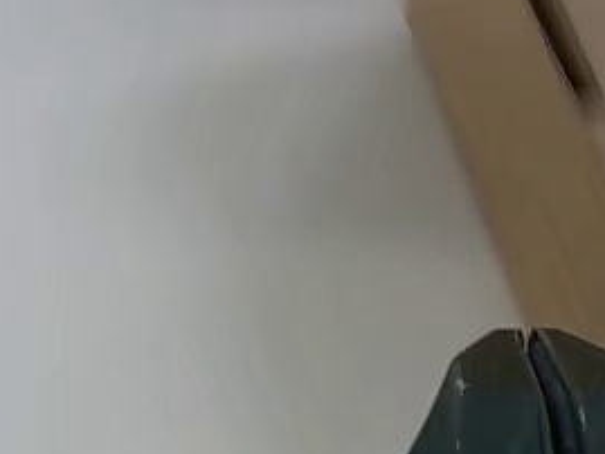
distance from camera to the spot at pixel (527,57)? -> It's roughly 5.9 inches from the lens.
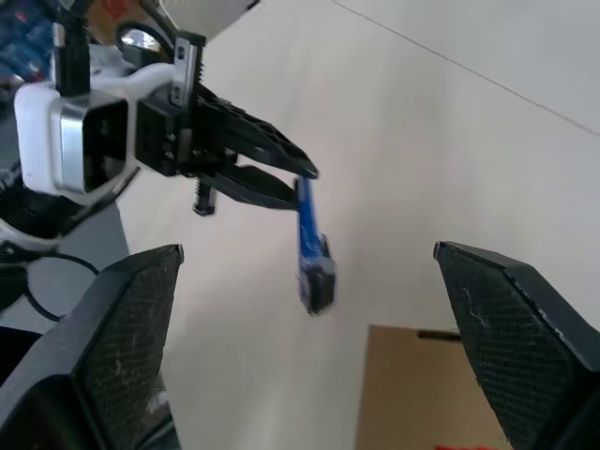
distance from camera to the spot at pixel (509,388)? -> It's roughly 2.7 inches from the lens.
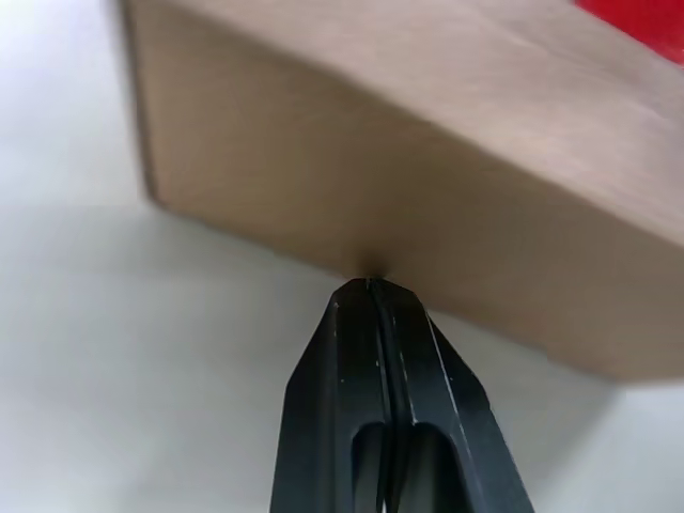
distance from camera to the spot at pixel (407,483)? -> It's roughly 2.4 inches from the lens.
